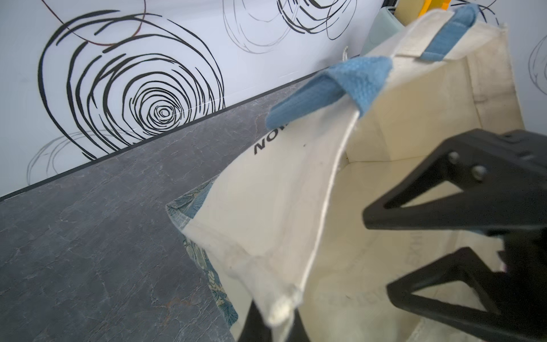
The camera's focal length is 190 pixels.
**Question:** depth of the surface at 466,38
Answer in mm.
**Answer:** The surface at 466,38 lies at roughly 147 mm from the camera.

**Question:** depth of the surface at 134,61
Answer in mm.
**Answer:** The surface at 134,61 lies at roughly 342 mm from the camera.

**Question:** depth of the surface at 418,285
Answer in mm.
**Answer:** The surface at 418,285 lies at roughly 150 mm from the camera.

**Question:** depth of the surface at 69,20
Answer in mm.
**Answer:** The surface at 69,20 lies at roughly 270 mm from the camera.

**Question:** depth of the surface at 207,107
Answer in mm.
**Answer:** The surface at 207,107 lies at roughly 481 mm from the camera.

